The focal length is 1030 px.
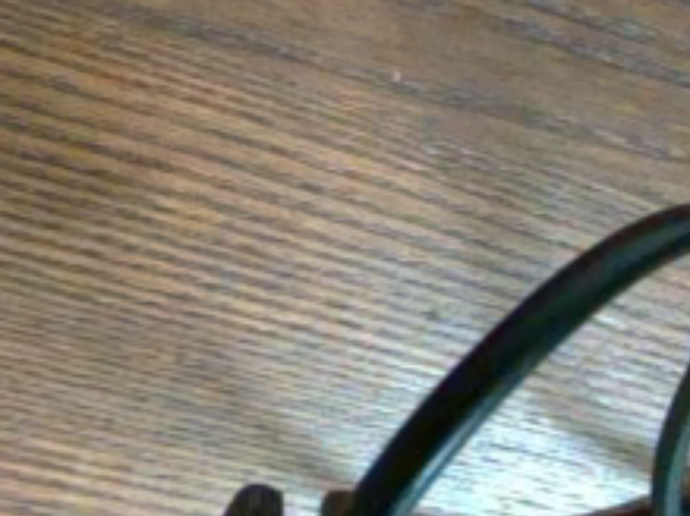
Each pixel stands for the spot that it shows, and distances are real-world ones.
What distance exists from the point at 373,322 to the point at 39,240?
4.3cm

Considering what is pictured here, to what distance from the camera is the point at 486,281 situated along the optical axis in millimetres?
136

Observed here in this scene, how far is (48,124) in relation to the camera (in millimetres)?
115

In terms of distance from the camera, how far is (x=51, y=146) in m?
0.116

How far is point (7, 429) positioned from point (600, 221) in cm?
8.0

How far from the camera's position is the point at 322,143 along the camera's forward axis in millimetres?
124

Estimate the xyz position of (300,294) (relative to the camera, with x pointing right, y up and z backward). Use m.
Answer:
(-0.006, -0.004, -0.130)

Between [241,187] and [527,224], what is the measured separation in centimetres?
3.9

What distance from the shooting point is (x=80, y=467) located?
129 millimetres

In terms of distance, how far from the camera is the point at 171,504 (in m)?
0.134

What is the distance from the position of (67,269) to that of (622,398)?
7.9cm

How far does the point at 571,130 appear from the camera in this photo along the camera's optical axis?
13.3 centimetres

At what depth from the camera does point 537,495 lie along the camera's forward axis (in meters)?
0.149

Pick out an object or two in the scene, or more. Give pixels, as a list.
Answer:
- black cable [552, 309]

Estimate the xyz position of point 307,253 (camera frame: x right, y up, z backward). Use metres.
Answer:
(-0.005, 0.001, -0.128)
